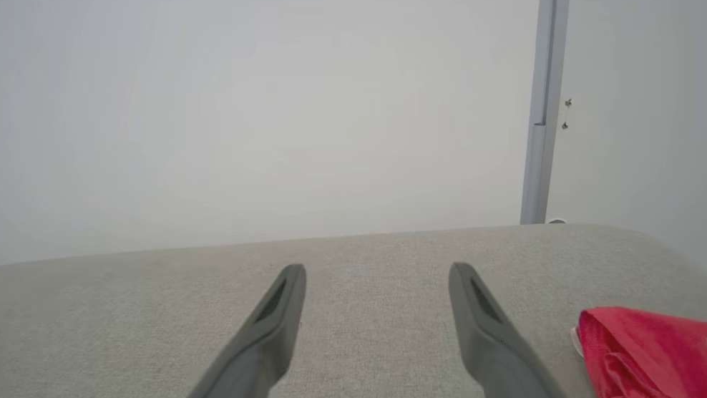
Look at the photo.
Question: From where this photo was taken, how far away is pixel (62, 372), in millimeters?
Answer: roughly 292 millimeters

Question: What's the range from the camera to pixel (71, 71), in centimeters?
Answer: roughly 55.8 centimeters

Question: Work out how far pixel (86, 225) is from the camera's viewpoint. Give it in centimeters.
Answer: roughly 67.0 centimeters

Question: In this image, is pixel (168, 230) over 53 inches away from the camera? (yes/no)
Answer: no

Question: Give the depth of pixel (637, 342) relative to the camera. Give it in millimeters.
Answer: roughly 181 millimeters

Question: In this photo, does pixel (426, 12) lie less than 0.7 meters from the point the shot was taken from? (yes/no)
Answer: yes

